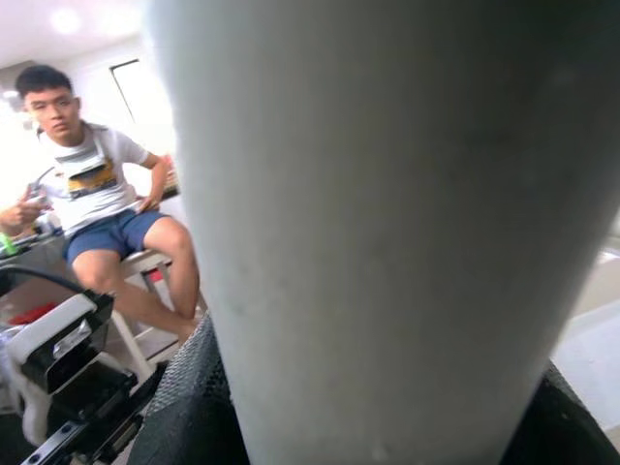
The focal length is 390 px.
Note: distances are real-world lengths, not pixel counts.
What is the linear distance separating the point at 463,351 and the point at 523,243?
17 millimetres

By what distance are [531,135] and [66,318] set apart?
0.813ft

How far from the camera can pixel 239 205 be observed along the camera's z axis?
50 mm

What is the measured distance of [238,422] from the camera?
0.211ft

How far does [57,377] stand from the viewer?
225 mm

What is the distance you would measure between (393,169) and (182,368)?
0.156ft

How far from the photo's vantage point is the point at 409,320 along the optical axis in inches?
1.99

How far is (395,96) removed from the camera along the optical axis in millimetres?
41

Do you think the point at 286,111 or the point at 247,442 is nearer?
the point at 286,111

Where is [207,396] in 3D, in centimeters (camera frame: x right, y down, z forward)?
(-1.6, 2.7, 6.3)

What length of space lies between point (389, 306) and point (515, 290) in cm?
1.6

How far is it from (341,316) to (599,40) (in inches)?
1.61

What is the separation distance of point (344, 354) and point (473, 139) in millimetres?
32

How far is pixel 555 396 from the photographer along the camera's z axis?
0.210 feet

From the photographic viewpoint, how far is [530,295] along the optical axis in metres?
0.05

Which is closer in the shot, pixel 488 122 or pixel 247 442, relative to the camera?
pixel 488 122

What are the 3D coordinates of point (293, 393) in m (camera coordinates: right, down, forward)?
(-0.002, 0.025, 0.059)

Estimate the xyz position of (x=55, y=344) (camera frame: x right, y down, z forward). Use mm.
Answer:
(-140, 64, 218)

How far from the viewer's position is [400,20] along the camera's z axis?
0.04 meters

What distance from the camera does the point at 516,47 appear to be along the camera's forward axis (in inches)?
1.54
